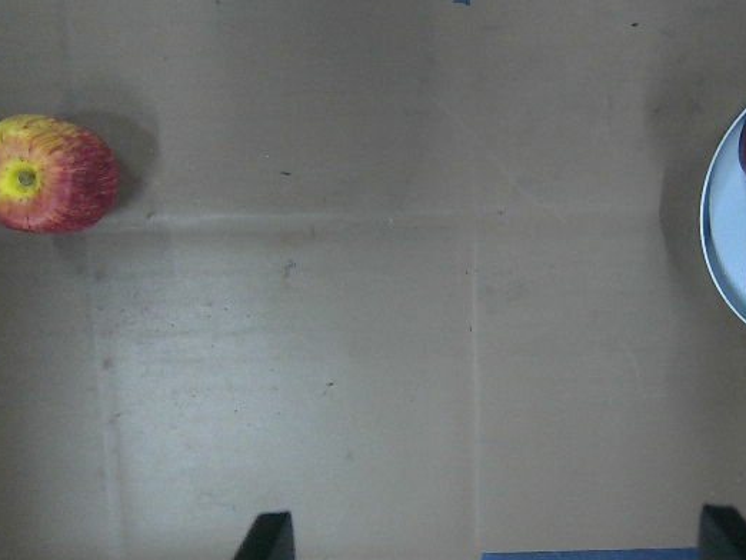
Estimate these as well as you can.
<question>I need to know whether the apple @ (x=50, y=175) is less than 71 centimeters from the hand's fingertips.
a) No
b) Yes</question>
<answer>b)</answer>
<question>How far would the fingers have to move in a straight line to touch the plate @ (x=736, y=215)?
a) 33.7 centimeters
b) 47.4 centimeters</question>
<answer>a)</answer>
